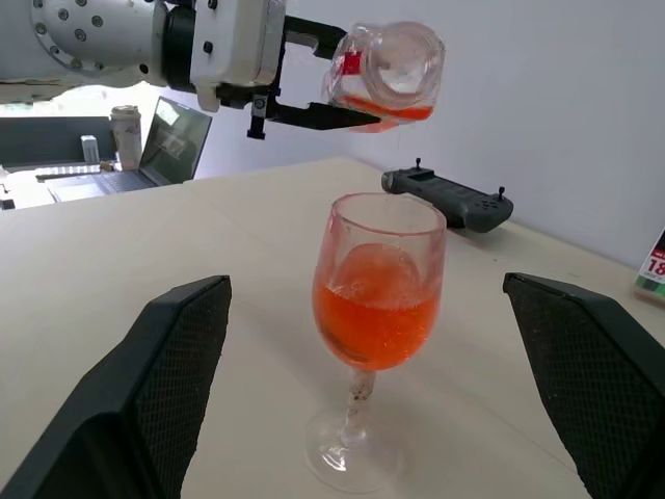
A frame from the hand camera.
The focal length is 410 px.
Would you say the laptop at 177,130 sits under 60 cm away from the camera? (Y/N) N
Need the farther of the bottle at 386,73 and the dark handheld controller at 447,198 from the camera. The dark handheld controller
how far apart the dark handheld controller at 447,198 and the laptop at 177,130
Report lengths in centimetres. About 76.5 cm
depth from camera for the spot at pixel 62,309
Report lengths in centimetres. About 38.7 cm
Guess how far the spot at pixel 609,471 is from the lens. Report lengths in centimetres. About 6.6 cm
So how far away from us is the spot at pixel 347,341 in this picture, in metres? About 0.220 m
